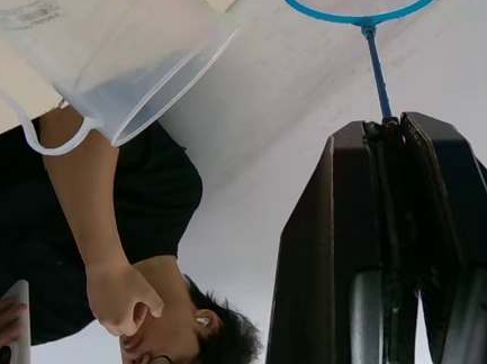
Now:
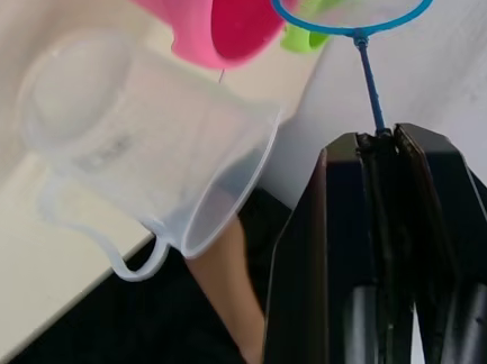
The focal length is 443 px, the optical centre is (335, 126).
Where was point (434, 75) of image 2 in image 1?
[348, 46]
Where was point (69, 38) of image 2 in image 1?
out of view
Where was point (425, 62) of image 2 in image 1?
[343, 31]
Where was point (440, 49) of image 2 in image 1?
hidden
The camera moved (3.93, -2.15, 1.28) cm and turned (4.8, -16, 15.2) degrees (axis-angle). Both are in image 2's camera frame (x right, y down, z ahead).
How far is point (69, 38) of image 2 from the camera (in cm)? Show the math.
Match in image 1: out of view, so can't triangulate
Depth by eye: about 24.5 cm
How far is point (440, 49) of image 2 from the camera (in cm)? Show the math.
Match in image 1: hidden, so can't triangulate
Depth by eye: about 73.7 cm
